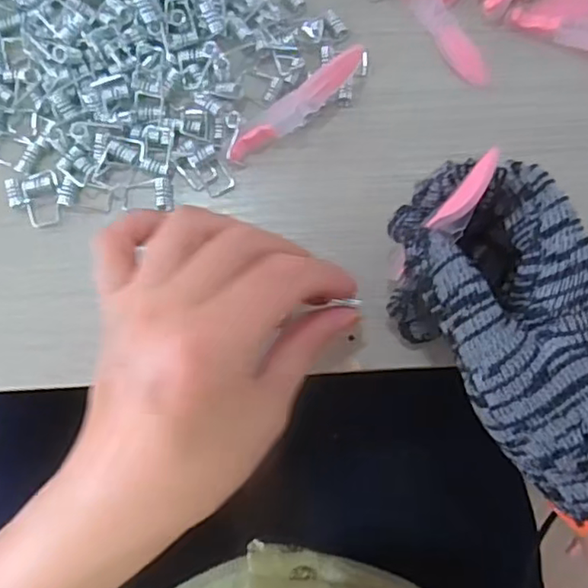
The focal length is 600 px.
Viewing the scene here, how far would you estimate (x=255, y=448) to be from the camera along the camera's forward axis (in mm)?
225

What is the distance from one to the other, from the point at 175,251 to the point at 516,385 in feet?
0.434

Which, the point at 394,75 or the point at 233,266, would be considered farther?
the point at 394,75

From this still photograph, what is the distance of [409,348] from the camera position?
28.0 centimetres

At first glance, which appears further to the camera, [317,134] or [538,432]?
[317,134]

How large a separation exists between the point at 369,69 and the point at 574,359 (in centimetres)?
17.3

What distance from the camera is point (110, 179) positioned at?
28.6 cm

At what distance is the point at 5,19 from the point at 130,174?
0.316ft

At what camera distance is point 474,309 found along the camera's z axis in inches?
8.56

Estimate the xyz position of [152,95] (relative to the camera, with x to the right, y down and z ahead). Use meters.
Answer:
(-0.066, -0.093, 0.288)

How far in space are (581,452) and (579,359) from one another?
0.112 feet

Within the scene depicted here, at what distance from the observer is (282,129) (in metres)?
0.281

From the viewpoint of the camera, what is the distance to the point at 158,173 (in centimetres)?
28.6

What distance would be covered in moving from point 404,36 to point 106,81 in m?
0.146

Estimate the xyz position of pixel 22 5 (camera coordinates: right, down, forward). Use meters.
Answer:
(-0.129, -0.137, 0.293)

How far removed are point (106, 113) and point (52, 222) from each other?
5.7 cm

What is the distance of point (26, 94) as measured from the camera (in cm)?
28.9

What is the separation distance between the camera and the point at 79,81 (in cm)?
28.8

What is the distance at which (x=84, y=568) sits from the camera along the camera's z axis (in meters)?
0.219

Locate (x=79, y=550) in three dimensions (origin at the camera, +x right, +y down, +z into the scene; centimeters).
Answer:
(-7.7, 9.2, 21.8)
